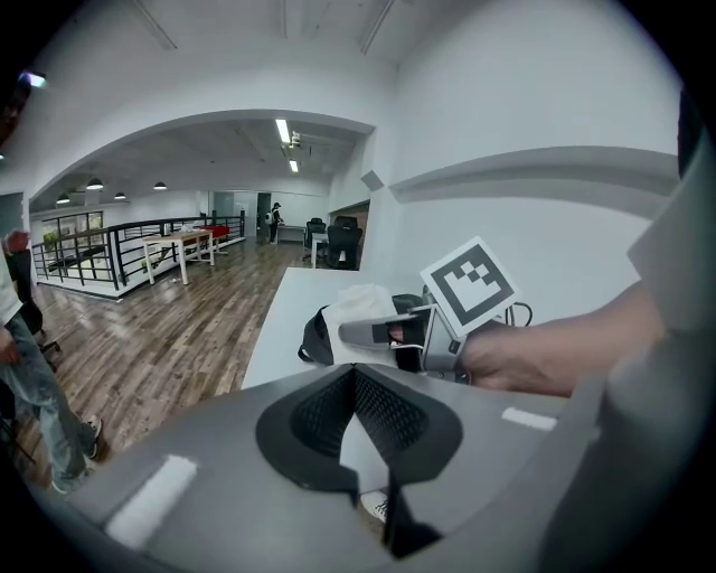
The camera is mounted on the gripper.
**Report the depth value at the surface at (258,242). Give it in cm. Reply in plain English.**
The depth of the surface at (258,242) is 526.5 cm.

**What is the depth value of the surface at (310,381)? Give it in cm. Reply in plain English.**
The z-distance from the camera to the surface at (310,381) is 8.4 cm.

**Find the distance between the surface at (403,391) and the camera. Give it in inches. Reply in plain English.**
The estimated depth of the surface at (403,391) from the camera is 2.9 in.

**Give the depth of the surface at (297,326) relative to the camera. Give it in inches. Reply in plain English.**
The distance between the lens and the surface at (297,326) is 17.3 in.

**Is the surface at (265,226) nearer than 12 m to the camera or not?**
yes

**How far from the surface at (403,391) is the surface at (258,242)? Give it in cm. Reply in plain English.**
Taking depth into account, the surface at (258,242) and the surface at (403,391) are 628.4 cm apart.

